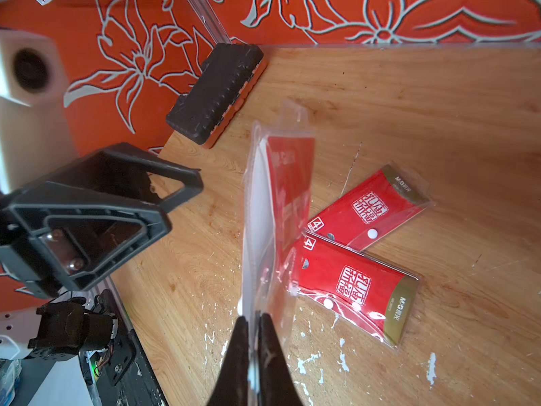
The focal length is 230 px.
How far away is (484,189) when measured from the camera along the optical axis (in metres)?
0.300

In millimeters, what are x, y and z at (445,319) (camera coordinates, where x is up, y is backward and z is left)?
(-120, -271, -194)

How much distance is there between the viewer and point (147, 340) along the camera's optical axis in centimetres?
43.4

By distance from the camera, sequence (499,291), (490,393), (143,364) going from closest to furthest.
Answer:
1. (490,393)
2. (499,291)
3. (143,364)

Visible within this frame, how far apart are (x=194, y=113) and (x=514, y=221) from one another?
0.589 m

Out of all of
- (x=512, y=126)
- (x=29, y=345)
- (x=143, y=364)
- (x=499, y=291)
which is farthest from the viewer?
(x=143, y=364)

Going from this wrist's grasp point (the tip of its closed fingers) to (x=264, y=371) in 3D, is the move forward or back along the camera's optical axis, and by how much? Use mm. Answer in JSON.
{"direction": "back", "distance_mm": 28}

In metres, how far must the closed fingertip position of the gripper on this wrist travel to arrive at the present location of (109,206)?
0.102

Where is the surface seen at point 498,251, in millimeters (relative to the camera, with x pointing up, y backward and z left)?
(-50, -274, -252)

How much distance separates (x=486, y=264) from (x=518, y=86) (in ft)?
0.764

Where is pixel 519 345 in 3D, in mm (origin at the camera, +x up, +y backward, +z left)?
(-129, -242, -240)

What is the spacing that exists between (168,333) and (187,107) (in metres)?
0.495

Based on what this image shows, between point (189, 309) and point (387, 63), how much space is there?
563 millimetres

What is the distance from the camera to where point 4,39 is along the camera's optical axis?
0.109m

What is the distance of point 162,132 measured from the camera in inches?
28.12

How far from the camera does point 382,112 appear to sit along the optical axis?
399 mm

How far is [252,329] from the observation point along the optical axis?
0.277 ft

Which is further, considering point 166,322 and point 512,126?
point 166,322

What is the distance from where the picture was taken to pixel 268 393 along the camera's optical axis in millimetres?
61

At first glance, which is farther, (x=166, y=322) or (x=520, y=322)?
(x=166, y=322)

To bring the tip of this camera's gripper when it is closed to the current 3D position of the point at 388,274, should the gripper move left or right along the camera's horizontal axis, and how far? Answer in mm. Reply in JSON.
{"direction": "right", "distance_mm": 154}

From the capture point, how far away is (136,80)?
1.996 feet

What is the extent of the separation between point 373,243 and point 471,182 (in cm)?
13.6

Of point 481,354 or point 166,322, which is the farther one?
point 166,322

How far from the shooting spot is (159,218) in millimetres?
129

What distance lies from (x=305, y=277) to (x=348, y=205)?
0.398ft

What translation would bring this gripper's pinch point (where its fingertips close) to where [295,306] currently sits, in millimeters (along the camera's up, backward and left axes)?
(-94, -248, -41)
